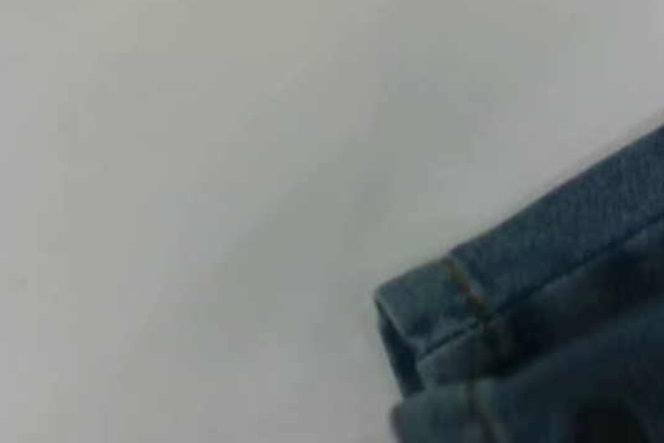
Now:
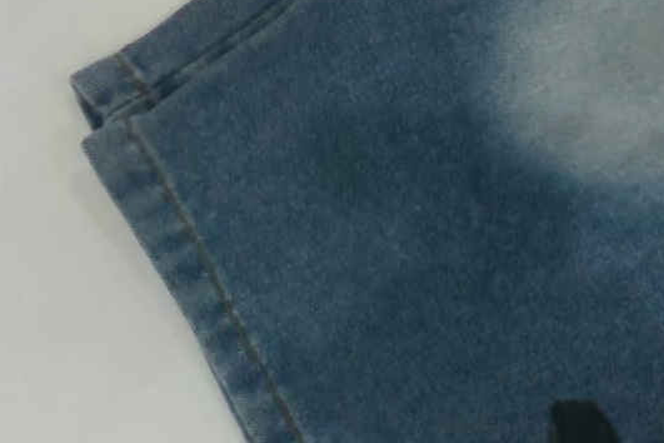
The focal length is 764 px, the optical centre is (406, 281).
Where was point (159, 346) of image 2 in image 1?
out of view
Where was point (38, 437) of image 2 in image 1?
out of view
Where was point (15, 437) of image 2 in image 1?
out of view
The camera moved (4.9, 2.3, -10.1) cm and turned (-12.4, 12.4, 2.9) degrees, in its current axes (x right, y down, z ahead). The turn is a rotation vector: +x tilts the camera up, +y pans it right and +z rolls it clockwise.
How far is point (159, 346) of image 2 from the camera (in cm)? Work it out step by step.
Same point in image 1: out of view, so can't triangulate
Depth by eye: about 24.3 cm
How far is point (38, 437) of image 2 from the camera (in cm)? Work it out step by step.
Same point in image 1: out of view, so can't triangulate
Depth by eye: about 24.7 cm
